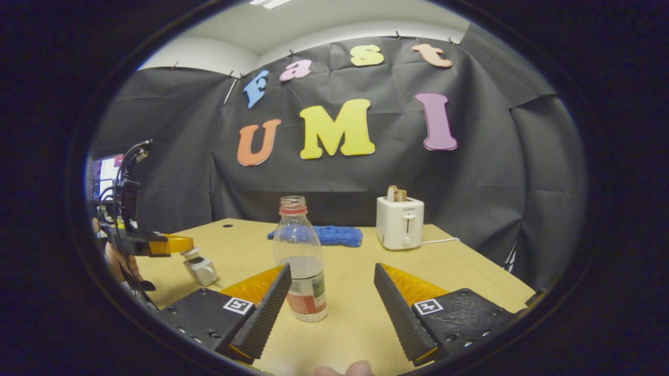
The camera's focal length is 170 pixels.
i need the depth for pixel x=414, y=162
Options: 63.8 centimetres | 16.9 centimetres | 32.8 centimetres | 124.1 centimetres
63.8 centimetres
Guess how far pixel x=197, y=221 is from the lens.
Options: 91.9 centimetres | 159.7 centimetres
91.9 centimetres
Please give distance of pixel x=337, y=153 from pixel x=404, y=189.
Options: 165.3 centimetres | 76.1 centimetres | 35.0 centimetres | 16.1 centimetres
35.0 centimetres
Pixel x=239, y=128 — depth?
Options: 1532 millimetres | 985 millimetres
985 millimetres
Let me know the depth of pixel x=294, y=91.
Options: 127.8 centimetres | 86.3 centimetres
86.3 centimetres
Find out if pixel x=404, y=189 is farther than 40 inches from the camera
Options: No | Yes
No
